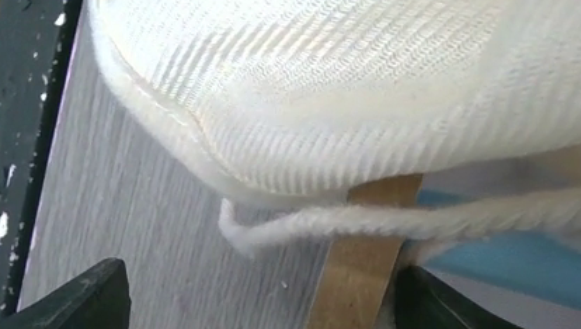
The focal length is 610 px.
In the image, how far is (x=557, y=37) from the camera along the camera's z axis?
6.7cm

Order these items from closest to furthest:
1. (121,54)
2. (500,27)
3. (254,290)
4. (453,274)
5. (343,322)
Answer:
(500,27) → (121,54) → (343,322) → (453,274) → (254,290)

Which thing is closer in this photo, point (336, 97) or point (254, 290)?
point (336, 97)

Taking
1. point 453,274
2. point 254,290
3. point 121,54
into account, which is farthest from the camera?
point 254,290

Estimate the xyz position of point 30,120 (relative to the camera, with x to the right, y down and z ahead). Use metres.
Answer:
(-0.106, -0.018, 0.246)

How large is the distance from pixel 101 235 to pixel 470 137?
0.203m

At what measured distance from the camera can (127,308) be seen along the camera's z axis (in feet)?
0.491

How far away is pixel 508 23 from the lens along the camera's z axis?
7.1 centimetres

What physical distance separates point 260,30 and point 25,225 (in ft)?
0.662

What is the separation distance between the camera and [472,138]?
7.3cm

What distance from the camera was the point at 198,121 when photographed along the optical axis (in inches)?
3.65

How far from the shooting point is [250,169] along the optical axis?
0.089m

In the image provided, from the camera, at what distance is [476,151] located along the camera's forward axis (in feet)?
0.242

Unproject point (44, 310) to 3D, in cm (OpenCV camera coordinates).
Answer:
(-4.5, 2.7, 10.8)

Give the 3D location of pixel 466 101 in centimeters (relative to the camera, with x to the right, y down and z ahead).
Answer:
(2.0, -0.7, 7.2)

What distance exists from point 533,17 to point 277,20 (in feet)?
0.106

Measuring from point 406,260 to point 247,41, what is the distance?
6.2cm

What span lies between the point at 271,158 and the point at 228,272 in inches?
6.44

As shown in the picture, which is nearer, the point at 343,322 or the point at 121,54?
the point at 121,54

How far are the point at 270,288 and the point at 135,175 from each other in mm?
71

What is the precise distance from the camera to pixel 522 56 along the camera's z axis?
0.225 feet

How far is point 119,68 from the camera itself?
9.6 cm
